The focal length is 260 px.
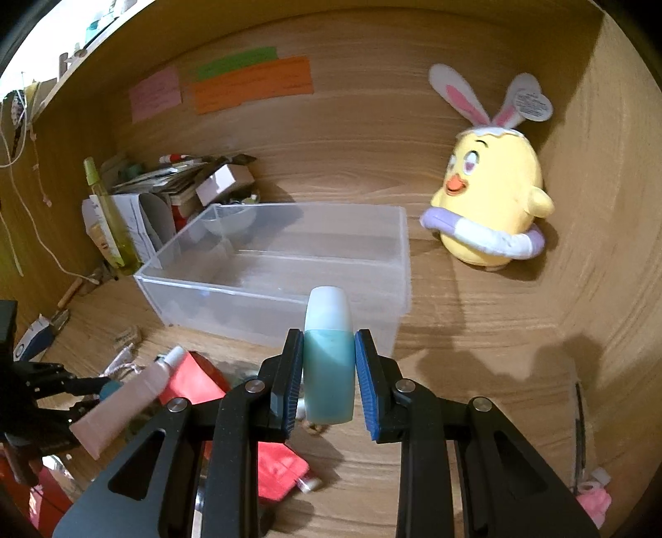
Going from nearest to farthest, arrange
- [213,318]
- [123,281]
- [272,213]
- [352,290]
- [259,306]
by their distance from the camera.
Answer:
[259,306], [213,318], [352,290], [272,213], [123,281]

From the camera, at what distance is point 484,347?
202 millimetres

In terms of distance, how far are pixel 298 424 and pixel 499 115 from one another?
1.305 feet

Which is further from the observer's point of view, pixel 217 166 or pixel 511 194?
pixel 217 166

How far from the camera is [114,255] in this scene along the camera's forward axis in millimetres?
328

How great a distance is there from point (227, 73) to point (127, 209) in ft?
0.874

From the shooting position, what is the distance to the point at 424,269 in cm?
30.1

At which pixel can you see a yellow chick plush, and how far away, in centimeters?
(492,198), 21.7 centimeters

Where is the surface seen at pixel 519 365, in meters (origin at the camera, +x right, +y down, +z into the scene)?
(0.181, 0.085, 0.178)

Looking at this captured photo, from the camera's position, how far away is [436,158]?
33.4 centimetres

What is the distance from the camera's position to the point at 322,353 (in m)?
0.111

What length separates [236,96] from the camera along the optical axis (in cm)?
31.9

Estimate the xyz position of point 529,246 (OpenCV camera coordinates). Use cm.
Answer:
(20.7, -3.0, 19.9)

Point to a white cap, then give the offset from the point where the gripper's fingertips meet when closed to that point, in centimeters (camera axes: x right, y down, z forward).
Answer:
(328, 310), offset (0.0, -1.9, -0.3)

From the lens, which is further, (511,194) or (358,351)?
(511,194)

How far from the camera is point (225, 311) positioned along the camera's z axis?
0.207 metres

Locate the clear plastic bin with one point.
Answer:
[286, 265]

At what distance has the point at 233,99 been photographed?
1.057 feet

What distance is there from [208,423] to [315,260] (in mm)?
276

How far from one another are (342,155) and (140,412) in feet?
1.341
